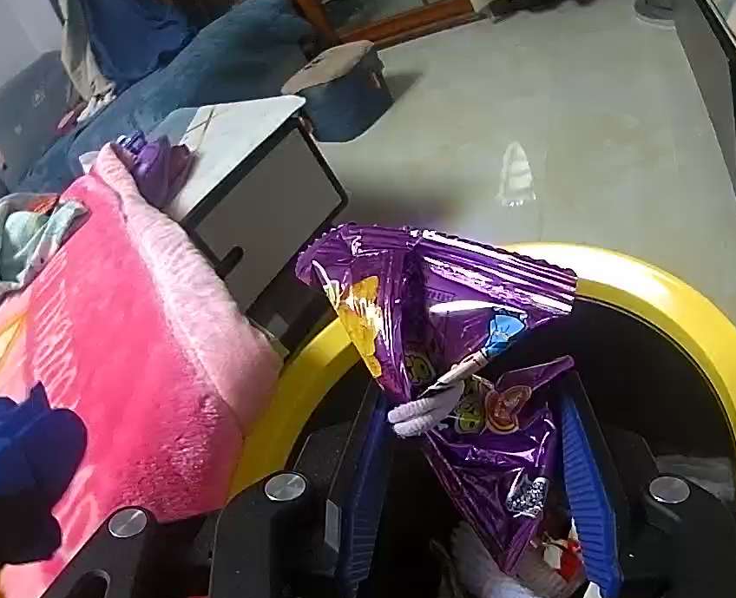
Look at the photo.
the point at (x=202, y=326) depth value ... 1 foot
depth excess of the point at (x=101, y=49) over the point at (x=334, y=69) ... 2 feet
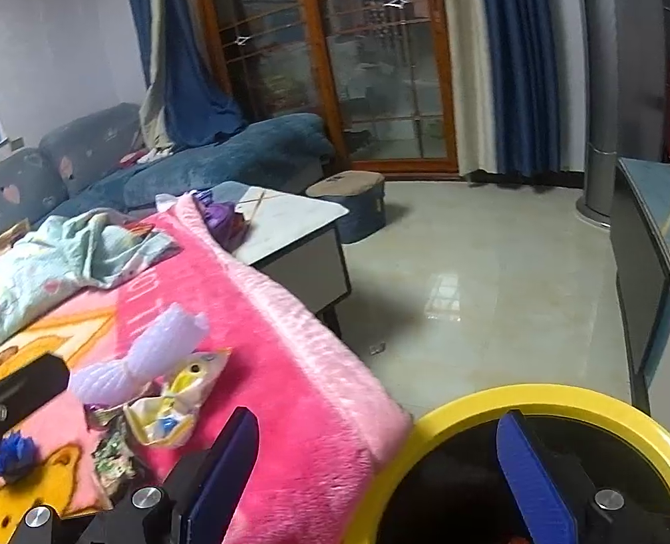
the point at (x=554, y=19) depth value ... 5 feet
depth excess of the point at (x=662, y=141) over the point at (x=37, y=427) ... 3 feet
